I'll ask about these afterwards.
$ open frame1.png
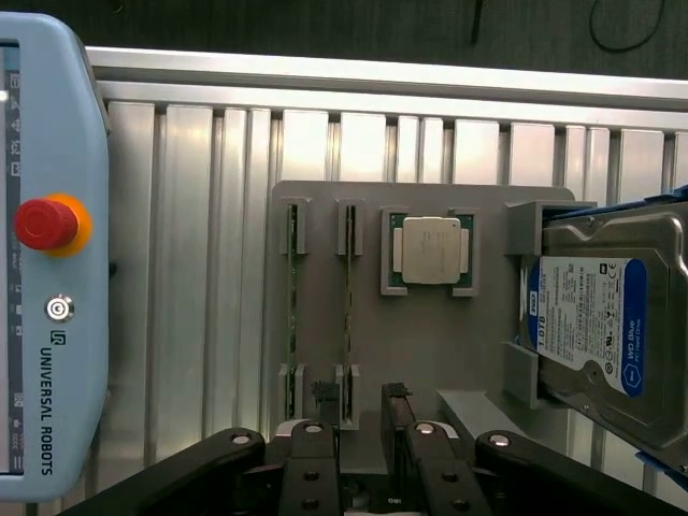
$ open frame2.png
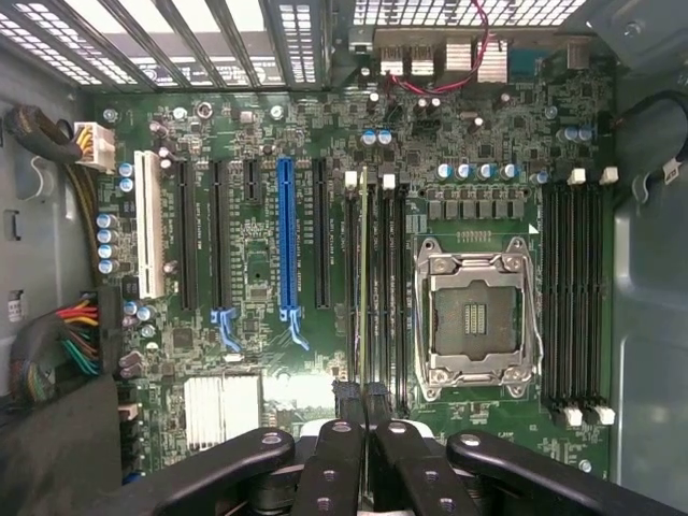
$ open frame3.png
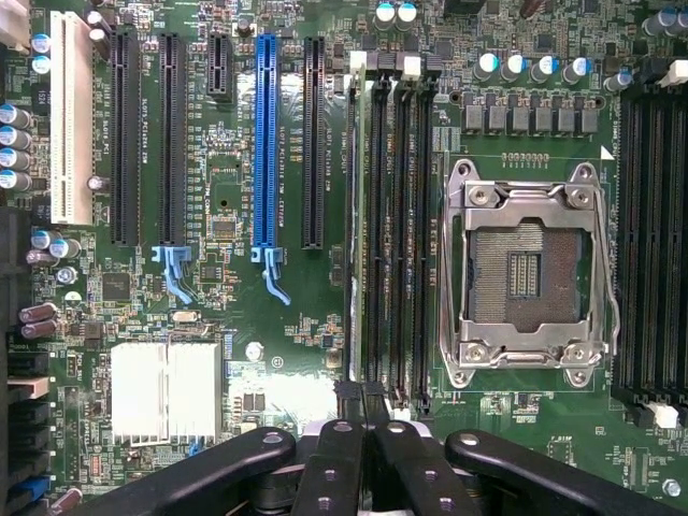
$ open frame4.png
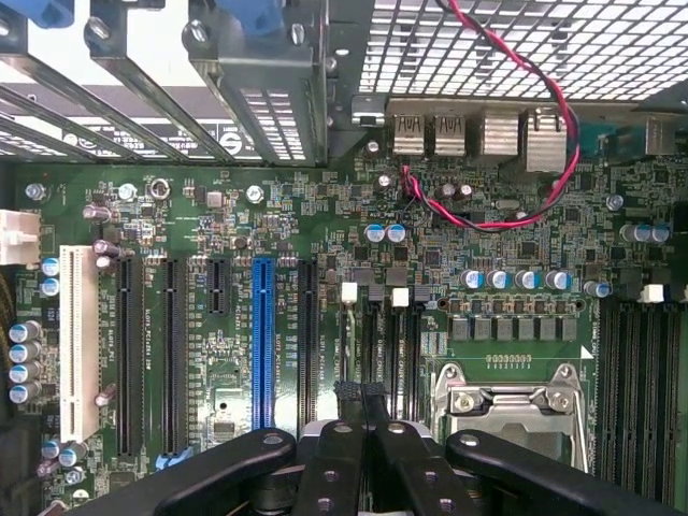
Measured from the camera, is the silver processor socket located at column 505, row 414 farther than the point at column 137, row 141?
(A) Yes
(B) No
(A) Yes
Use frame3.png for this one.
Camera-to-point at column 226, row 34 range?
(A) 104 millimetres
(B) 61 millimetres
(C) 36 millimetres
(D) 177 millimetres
(D) 177 millimetres
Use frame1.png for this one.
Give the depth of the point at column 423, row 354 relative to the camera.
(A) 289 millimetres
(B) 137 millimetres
(A) 289 millimetres
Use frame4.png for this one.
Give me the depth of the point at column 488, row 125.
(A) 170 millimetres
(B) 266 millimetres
(A) 170 millimetres
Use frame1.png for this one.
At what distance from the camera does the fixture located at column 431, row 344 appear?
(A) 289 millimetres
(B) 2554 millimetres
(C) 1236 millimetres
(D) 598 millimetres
(A) 289 millimetres
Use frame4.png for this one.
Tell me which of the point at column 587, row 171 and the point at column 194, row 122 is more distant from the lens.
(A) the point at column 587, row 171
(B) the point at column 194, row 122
(A) the point at column 587, row 171
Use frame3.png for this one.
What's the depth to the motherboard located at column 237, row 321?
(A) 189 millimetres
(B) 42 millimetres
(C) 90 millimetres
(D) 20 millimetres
(A) 189 millimetres
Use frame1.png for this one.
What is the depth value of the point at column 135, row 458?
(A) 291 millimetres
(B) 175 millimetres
(A) 291 millimetres
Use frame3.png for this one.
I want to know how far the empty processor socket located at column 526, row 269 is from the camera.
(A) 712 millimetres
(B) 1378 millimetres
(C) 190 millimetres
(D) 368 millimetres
(C) 190 millimetres
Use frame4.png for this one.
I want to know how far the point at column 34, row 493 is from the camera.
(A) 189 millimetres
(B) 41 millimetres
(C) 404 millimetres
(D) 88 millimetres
(A) 189 millimetres
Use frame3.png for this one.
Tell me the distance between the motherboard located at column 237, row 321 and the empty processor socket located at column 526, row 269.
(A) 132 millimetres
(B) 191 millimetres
(A) 132 millimetres
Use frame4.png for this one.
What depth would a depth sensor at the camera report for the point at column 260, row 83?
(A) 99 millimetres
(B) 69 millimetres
(A) 99 millimetres
